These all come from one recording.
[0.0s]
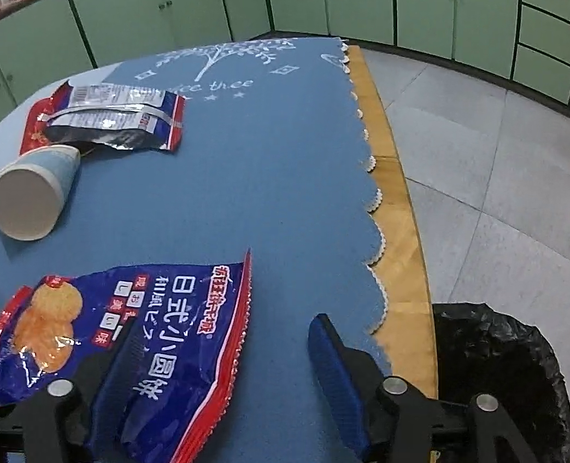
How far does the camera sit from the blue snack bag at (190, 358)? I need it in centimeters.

11.3

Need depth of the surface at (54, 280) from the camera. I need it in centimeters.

13.7

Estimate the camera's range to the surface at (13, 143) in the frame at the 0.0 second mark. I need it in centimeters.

30.9

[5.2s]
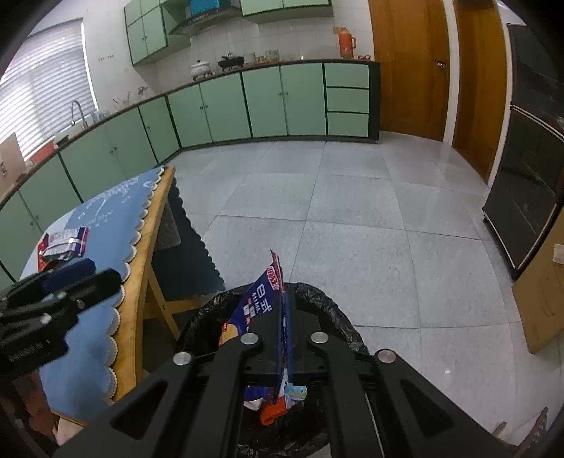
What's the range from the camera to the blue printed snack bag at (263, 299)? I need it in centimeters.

13.9

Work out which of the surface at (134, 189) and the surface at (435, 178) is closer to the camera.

surface at (134, 189)

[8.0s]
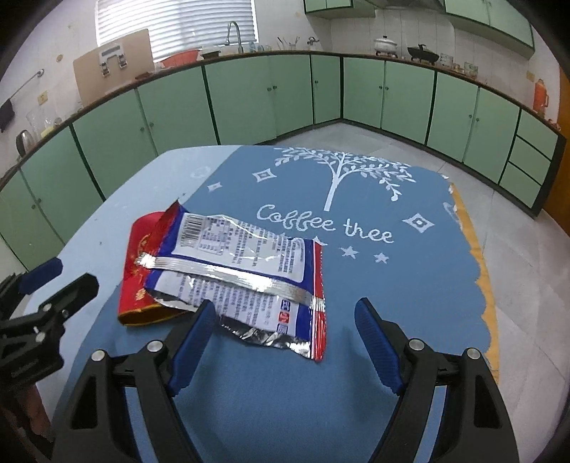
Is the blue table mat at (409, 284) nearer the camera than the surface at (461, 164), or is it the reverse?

blue table mat at (409, 284)

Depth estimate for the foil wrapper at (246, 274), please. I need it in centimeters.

12.9

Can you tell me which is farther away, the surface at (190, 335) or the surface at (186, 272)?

surface at (186, 272)

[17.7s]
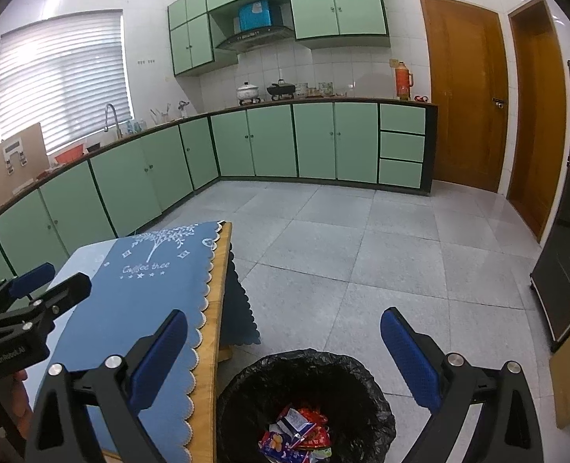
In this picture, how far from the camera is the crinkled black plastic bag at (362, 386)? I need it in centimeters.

39.6

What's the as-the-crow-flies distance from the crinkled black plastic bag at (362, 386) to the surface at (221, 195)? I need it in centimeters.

205.6

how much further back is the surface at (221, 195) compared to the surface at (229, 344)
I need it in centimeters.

138.5

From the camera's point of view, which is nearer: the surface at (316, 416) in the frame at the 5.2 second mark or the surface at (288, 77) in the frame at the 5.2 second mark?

surface at (316, 416) in the frame at the 5.2 second mark

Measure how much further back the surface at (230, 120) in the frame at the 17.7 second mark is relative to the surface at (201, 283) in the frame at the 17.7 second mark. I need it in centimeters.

177.2

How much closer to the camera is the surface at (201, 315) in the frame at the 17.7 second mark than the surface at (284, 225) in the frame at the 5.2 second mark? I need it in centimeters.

68.0

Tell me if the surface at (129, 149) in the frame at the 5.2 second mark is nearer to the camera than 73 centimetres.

Nope.

